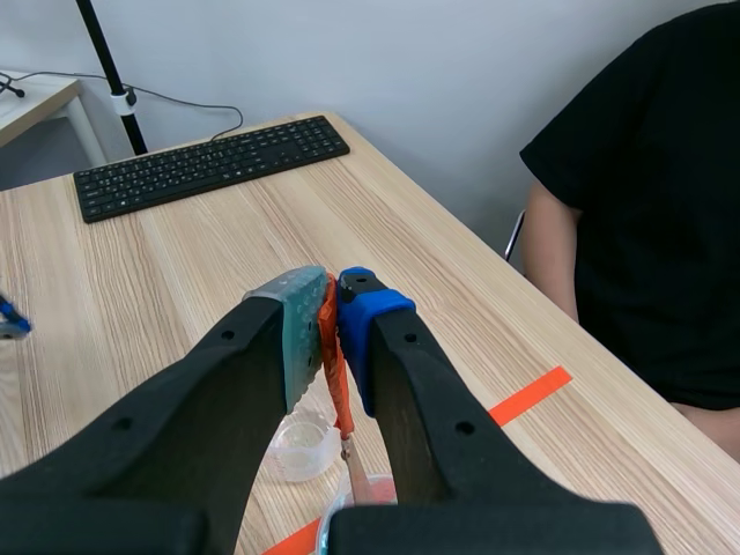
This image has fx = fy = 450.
camera distance: the surface at (x=140, y=152) less than the smooth orange strip at (x=332, y=348)?
Answer: no
How far do you reckon the smooth orange strip at (x=332, y=348) is from the surface at (x=191, y=362) in centimeters?
Answer: 5.3 centimeters
Estimate how far from the lens the surface at (x=611, y=138) is. (Unit: centimeters)
Answer: 61.8 centimeters
please estimate depth for the surface at (x=715, y=163)
(Unit: centimeters)
Answer: 52.3 centimeters
From the surface at (x=611, y=138), how far is the surface at (x=42, y=153) in centimeters?
Answer: 114.7 centimeters
